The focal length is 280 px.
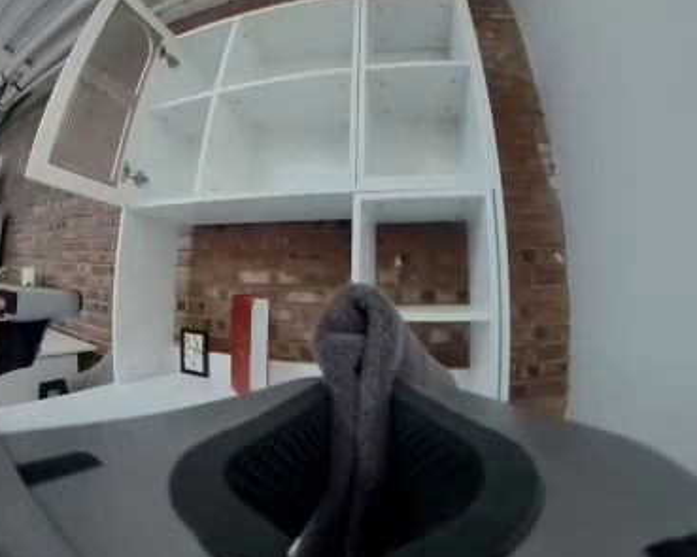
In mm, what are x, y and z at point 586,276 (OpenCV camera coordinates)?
(675, 17, 665)

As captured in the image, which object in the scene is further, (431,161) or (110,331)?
(110,331)

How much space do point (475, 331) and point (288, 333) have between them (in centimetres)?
56.8

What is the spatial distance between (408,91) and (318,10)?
1.378ft

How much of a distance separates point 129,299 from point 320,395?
915 mm

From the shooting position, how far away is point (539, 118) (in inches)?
30.70

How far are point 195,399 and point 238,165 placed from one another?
0.683 meters

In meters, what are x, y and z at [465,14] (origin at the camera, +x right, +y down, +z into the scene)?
(0.314, -0.712, 0.536)

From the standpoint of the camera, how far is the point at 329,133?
84.6 centimetres

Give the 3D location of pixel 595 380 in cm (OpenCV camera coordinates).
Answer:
(66.5, 30.6, 61.6)

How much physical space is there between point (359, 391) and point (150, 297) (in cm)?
97.0

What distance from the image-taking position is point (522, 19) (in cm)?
74.0

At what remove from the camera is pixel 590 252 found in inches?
25.11

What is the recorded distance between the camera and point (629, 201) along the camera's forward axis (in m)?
0.458

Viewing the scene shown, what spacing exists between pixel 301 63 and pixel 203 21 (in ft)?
3.088

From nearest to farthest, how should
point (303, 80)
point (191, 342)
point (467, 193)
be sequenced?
point (467, 193) → point (303, 80) → point (191, 342)

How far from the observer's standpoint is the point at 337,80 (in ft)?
2.042

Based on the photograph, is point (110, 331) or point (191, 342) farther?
point (110, 331)

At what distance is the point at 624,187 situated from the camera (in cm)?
47.0

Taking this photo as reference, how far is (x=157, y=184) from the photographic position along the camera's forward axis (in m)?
0.808

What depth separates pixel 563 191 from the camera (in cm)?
74.1

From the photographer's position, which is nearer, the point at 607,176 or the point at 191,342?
the point at 607,176

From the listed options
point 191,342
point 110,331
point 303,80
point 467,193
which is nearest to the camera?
point 467,193
